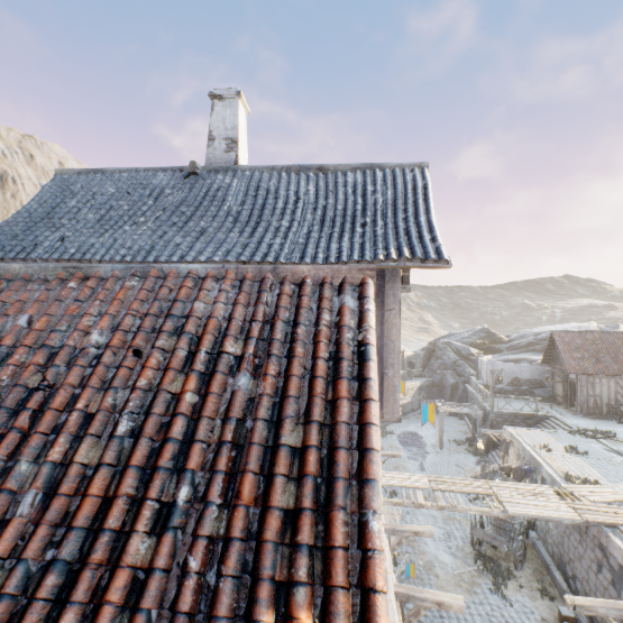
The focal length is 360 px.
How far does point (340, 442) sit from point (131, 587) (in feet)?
4.99

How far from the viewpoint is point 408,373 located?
42862mm

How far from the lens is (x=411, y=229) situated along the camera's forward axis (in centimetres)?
745

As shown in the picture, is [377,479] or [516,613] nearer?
[377,479]

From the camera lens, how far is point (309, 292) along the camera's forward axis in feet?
12.2

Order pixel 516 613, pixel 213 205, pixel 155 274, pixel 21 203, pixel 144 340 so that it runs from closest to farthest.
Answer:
pixel 144 340 < pixel 155 274 < pixel 213 205 < pixel 516 613 < pixel 21 203

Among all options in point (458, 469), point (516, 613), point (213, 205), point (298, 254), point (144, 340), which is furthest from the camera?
point (458, 469)

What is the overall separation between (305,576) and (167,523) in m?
0.95

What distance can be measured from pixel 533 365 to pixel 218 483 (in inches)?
1408

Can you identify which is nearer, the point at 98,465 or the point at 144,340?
the point at 98,465

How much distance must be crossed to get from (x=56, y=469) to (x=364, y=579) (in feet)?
7.54

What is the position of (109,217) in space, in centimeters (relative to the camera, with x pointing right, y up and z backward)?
(-479, 226, -864)

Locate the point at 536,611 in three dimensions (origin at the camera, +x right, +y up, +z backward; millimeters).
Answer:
(7312, -9726, -11596)

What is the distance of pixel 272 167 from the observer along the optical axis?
959 centimetres

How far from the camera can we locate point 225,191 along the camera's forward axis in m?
9.09

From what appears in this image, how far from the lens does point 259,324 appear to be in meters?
3.46

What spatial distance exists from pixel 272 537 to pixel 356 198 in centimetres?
753

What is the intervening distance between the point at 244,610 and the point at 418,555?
15.6 metres

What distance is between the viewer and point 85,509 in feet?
8.12

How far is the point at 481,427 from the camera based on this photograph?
2667 centimetres

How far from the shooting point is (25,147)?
77.0 m

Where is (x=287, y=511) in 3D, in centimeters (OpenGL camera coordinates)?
(-15, -132, -241)
